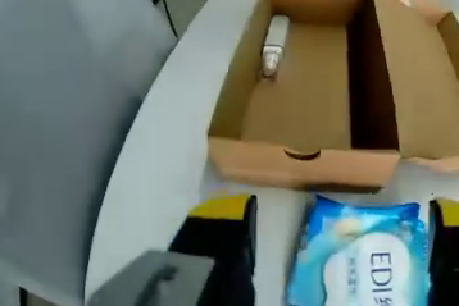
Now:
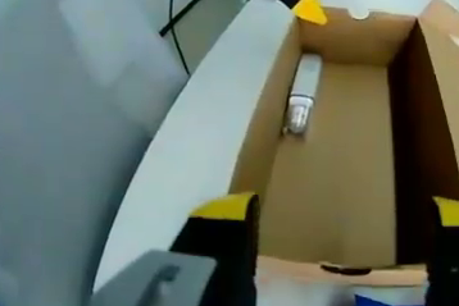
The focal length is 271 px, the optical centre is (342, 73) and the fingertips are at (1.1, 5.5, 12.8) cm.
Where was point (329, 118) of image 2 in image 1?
[296, 66]
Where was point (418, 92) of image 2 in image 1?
[370, 45]
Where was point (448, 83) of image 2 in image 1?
[391, 35]
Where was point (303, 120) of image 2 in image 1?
[274, 65]
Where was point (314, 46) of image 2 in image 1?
[283, 8]
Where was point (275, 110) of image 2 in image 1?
[250, 59]
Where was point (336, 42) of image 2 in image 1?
[301, 4]
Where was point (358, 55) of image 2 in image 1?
[320, 15]
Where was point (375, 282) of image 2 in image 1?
[332, 181]
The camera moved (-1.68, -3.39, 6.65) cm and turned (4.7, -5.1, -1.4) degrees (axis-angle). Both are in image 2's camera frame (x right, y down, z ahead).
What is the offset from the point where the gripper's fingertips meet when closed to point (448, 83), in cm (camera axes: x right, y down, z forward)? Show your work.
Match in image 1: (391, 35)
Lens distortion: too large to triangulate
Depth by eye ~ 25.3 cm
Right of the camera ~ 10.4 cm
Down from the camera ~ 1.0 cm
From the fingertips = (right, down, depth) - fingertips = (10.4, 1.0, 25.3) - (1.1, 5.5, 12.8) = (9.3, -4.5, 12.5) cm
Would closing now pinch that exact spot? no
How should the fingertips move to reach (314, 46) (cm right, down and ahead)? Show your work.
Match in image 1: (283, 8)
Lens distortion: too large to triangulate
Depth by eye ~ 36.9 cm
Right of the camera = (x - centre x) * depth / focal length = (314 - 342) * 36.9 / 271 = -3.8 cm
Down from the camera = (y - centre y) * depth / focal length = (46 - 73) * 36.9 / 271 = -3.7 cm
From the fingertips = (right, down, depth) - fingertips = (-3.8, -3.7, 36.9) - (1.1, 5.5, 12.8) = (-4.9, -9.2, 24.1) cm
Would closing now pinch that exact spot? no
